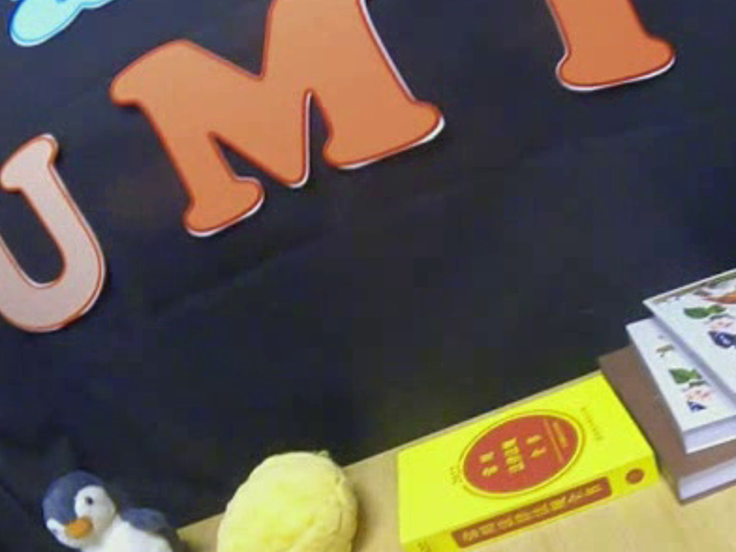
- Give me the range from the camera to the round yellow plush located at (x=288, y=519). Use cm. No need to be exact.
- Depth: 55 centimetres.
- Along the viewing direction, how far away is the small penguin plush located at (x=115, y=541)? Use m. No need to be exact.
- Approximately 0.64 metres.
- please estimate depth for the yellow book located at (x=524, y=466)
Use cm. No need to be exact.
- About 54 centimetres.
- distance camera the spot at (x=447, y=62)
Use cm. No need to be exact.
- Around 70 centimetres.
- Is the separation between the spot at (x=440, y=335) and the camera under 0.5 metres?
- Nope
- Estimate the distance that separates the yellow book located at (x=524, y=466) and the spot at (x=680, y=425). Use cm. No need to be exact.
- About 16 centimetres, straight-line.
